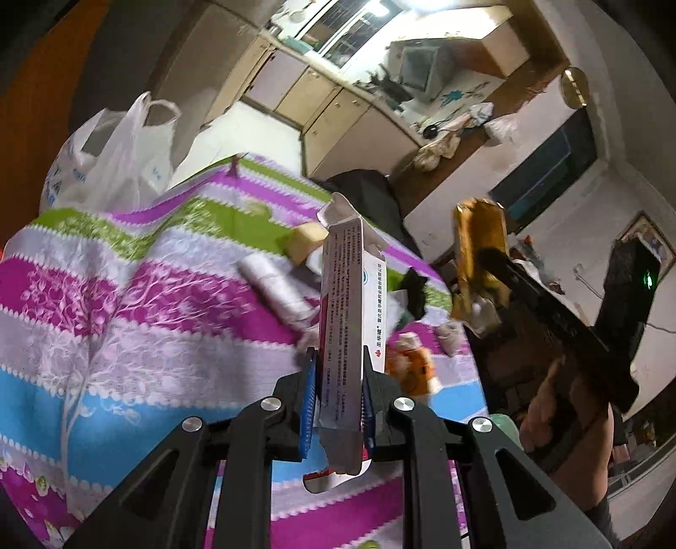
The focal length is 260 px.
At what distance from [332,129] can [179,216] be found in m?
1.81

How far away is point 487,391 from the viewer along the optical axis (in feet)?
4.12

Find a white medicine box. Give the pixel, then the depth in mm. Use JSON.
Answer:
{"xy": [344, 305], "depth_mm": 116}

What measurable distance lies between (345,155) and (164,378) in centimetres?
167.1

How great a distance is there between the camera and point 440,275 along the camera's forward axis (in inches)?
80.70

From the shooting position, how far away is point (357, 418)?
0.295 ft

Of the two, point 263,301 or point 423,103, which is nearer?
point 263,301

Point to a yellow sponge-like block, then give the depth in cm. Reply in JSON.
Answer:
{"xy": [309, 240], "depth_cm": 29.2}

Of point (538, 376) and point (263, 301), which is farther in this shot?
point (538, 376)

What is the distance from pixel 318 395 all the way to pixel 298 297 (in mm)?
152

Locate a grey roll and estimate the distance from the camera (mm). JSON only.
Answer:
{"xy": [275, 288], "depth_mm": 240}

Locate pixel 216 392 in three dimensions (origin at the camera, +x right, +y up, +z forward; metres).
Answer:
(-0.090, -0.077, 0.166)

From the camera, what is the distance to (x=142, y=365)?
0.14 metres

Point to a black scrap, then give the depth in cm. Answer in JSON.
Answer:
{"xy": [416, 292], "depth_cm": 41.0}

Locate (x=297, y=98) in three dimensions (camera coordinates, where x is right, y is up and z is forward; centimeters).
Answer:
(-45.2, 211.1, 230.7)

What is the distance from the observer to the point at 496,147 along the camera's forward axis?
1225 millimetres

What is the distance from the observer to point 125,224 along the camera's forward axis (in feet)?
0.86

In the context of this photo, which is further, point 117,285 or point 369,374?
point 117,285

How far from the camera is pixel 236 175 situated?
339 millimetres

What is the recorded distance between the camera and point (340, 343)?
108mm

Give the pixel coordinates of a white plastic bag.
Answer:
(113, 157)

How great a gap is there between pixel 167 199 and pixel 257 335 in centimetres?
28.1
